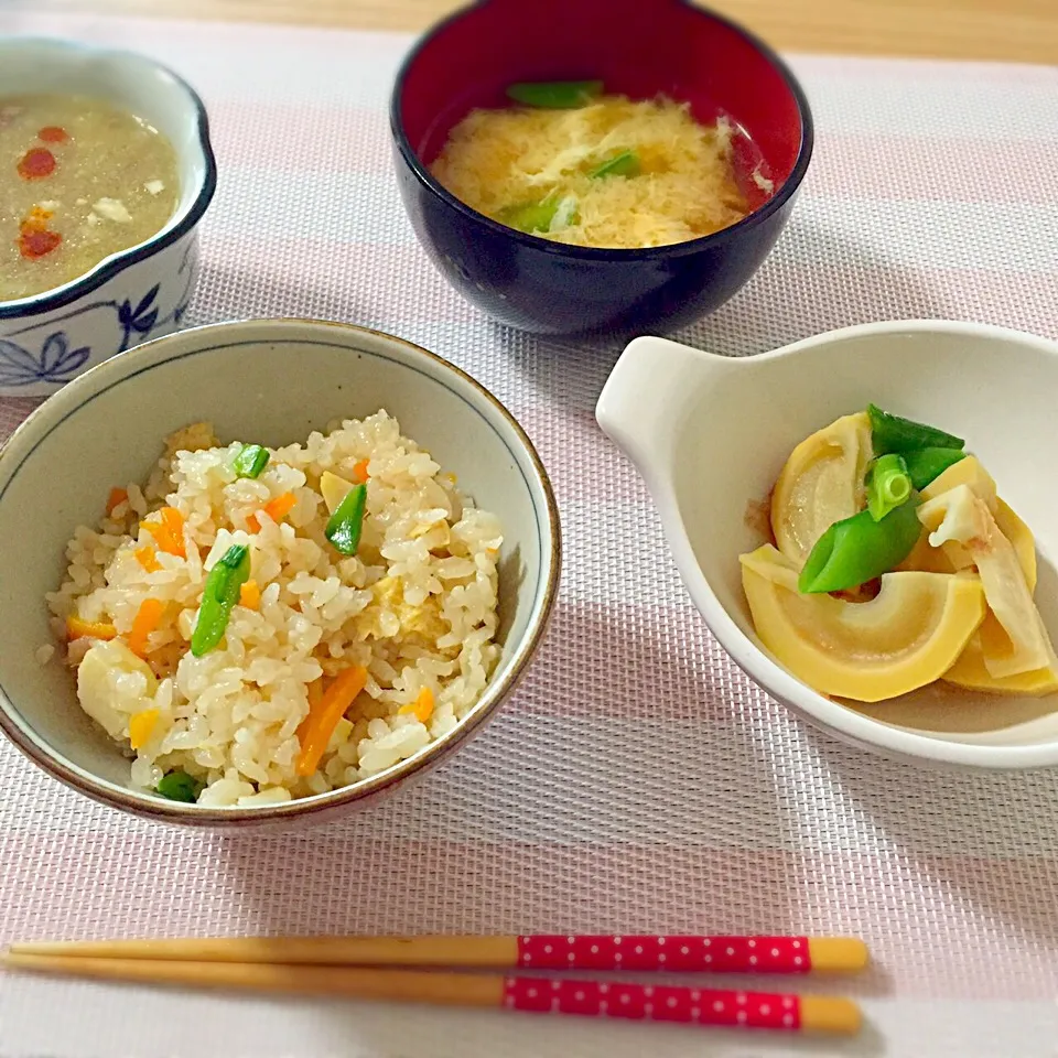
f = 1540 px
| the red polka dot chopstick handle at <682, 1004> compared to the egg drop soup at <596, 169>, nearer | red polka dot chopstick handle |
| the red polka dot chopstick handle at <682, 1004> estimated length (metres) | 0.080 |
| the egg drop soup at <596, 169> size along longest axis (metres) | 0.101 |
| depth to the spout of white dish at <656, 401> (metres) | 0.376 |
